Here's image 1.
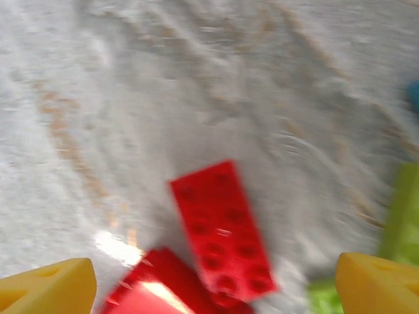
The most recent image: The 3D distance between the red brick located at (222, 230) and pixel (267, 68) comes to 3 inches.
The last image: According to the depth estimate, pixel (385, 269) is 3 inches from the camera.
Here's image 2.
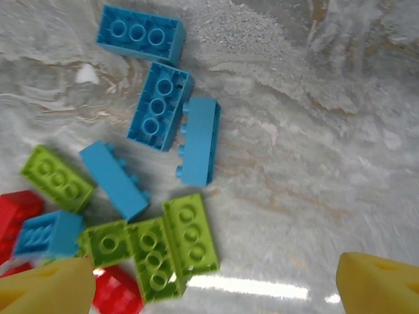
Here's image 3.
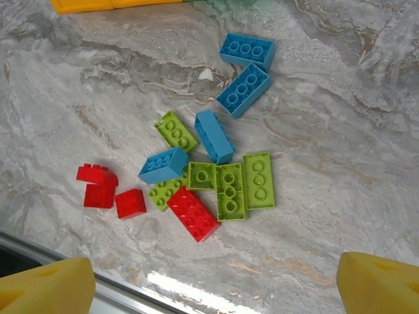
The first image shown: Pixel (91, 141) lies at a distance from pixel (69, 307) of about 4 inches.
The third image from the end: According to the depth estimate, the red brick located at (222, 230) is 5 inches from the camera.
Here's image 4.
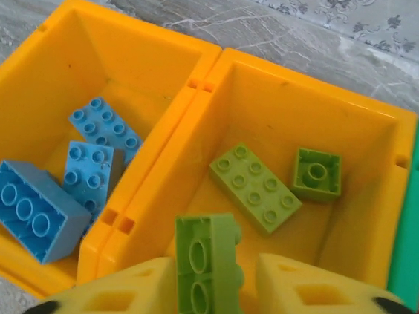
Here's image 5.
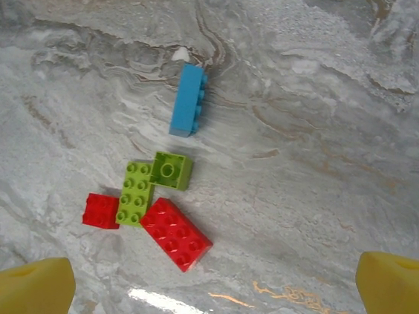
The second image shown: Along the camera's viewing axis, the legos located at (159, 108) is 9 inches out.
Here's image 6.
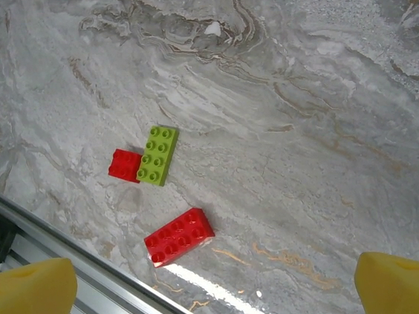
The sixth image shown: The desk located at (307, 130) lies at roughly 11 inches from the camera.
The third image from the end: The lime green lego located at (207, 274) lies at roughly 4 inches from the camera.
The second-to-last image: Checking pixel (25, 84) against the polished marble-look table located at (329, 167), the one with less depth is the polished marble-look table located at (329, 167).
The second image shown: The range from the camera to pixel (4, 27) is 11 inches.
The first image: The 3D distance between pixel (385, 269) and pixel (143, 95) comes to 5 inches.
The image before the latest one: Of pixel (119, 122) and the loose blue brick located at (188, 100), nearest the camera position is the loose blue brick located at (188, 100).
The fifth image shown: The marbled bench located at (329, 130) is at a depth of 10 inches.
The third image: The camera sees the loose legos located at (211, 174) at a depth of 14 inches.
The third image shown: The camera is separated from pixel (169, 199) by 14 inches.
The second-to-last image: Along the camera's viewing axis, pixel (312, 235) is 9 inches out.
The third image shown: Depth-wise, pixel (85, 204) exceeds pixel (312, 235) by 3 inches.
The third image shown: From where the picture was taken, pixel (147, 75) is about 17 inches away.
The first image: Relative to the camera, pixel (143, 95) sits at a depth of 6 inches.
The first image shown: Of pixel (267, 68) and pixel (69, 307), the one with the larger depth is pixel (267, 68).
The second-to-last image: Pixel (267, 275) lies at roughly 10 inches from the camera.
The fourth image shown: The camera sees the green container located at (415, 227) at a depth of 5 inches.
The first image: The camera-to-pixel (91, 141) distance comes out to 6 inches.
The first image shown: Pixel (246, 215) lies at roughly 5 inches from the camera.
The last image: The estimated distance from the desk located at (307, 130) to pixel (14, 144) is 16 inches.
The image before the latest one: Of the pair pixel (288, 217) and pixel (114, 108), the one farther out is pixel (114, 108).
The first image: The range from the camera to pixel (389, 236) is 5 inches.
